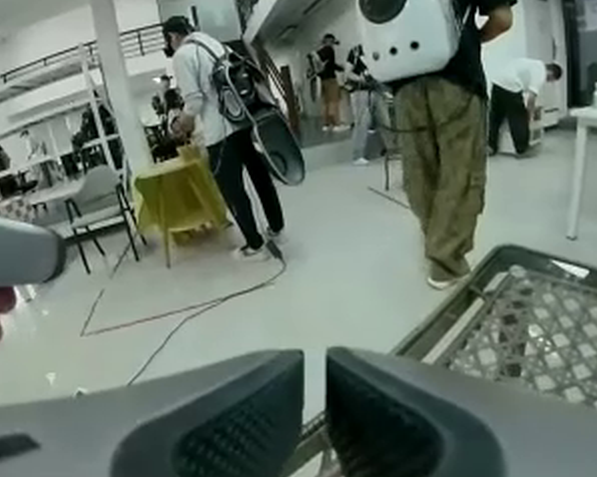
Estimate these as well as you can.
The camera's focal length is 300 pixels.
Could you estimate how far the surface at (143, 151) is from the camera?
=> Approx. 2.97m.
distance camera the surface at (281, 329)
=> Approx. 1.38m.
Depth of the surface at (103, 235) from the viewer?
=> Approx. 2.80m.
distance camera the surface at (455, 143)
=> Approx. 1.01m.
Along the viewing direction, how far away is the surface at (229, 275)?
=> Approx. 1.84m.
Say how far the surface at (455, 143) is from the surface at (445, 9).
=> Approx. 0.49m.
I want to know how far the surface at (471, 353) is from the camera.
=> Approx. 0.36m.
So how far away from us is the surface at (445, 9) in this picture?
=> Approx. 0.70m.
